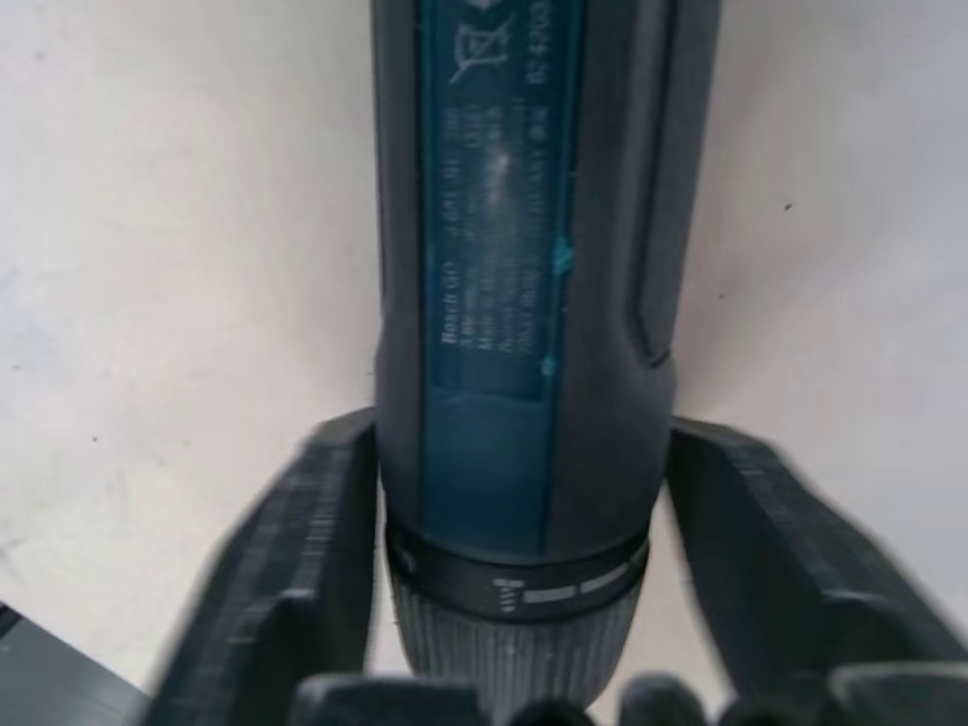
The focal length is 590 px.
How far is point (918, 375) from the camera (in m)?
0.082
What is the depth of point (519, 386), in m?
0.062
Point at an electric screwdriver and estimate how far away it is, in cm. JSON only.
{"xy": [539, 121], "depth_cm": 5.4}
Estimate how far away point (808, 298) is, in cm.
7.9
